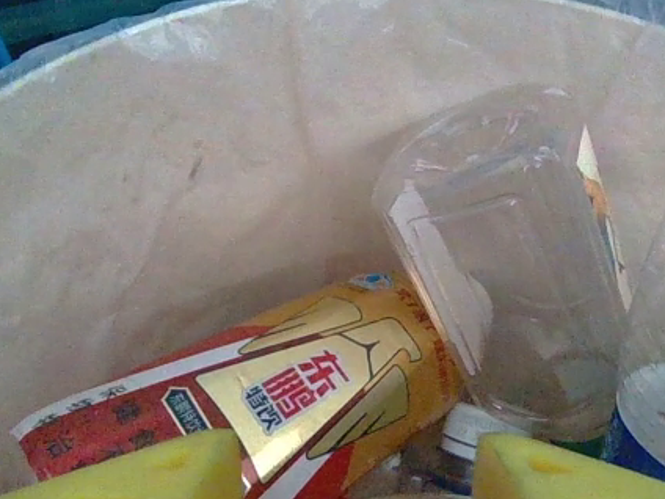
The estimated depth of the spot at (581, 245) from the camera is 0.172 m.
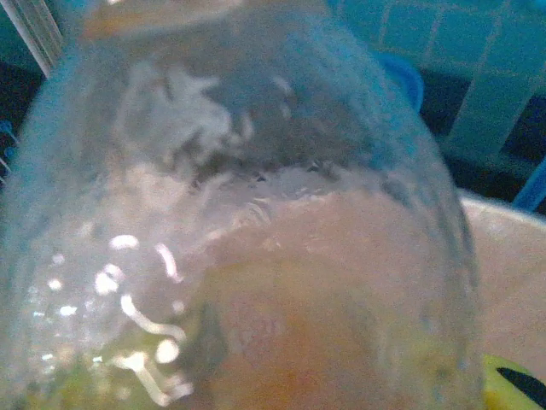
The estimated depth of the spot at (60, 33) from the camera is 0.509 m.
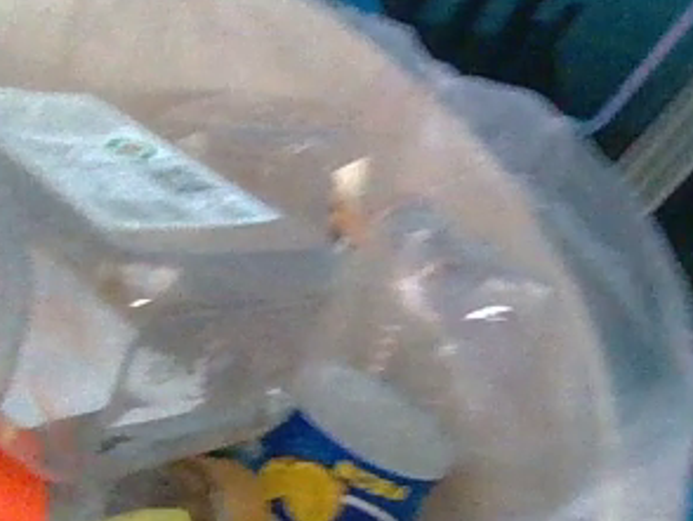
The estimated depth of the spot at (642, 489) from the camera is 0.208 m.
